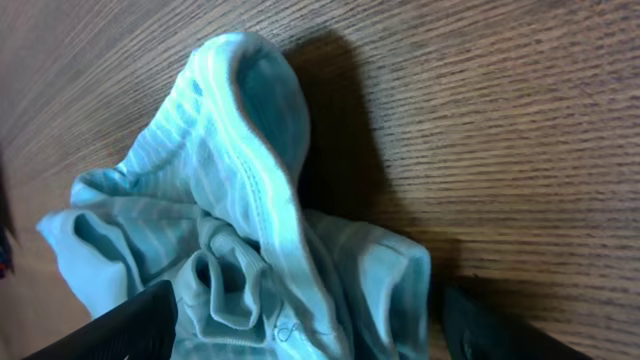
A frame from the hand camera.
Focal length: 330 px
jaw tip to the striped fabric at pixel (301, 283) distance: 1 cm
